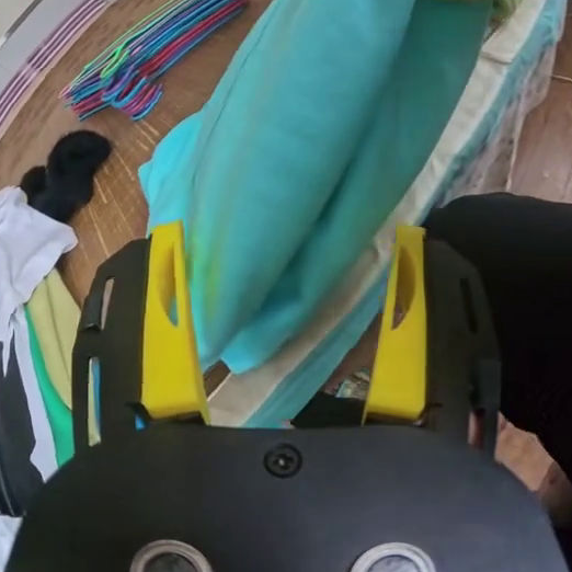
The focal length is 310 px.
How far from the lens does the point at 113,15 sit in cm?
91.7

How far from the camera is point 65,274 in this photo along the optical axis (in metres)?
0.38

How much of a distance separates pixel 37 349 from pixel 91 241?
6.17 inches

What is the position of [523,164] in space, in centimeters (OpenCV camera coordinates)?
(60.2, -27.5, 59.8)

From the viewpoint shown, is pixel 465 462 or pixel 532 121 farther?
pixel 532 121

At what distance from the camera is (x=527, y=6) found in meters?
0.20

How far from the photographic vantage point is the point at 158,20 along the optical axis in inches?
13.67

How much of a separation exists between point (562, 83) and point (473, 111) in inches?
34.88

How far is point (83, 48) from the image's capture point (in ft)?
2.98

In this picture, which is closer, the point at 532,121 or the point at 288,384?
the point at 288,384

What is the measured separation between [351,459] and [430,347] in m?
0.04

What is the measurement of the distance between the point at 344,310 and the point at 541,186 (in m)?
0.73

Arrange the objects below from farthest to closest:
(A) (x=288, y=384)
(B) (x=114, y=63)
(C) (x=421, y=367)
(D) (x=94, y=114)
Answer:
(D) (x=94, y=114) > (B) (x=114, y=63) > (A) (x=288, y=384) > (C) (x=421, y=367)

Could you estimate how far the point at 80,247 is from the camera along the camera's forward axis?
1.239ft

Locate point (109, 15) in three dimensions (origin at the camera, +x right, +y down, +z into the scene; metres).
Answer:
(-0.903, -1.247, 0.972)

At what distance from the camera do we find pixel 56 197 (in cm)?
38.3

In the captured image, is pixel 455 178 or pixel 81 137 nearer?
pixel 455 178

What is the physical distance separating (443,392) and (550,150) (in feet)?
2.93

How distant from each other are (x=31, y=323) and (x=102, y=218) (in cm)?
16.6

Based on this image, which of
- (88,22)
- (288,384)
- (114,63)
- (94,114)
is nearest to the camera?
(288,384)

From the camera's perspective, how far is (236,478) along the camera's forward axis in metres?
0.05

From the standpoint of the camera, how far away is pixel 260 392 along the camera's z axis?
21.3 cm

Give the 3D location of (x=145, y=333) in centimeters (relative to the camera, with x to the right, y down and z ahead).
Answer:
(-3.8, 1.4, 8.0)
